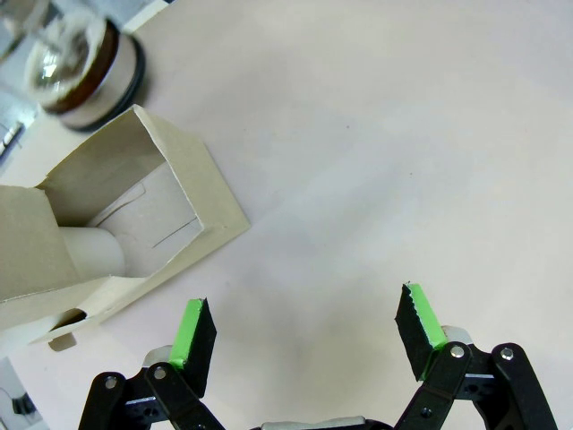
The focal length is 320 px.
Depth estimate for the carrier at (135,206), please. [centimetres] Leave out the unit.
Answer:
26.2
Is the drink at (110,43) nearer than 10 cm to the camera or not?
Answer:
no
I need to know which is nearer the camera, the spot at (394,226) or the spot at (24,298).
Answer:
spot at (24,298)
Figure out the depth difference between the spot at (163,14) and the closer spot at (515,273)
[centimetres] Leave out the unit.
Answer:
5.8
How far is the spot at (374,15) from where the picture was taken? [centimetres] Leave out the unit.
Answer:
24.0
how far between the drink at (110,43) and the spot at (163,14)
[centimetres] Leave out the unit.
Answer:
12.0
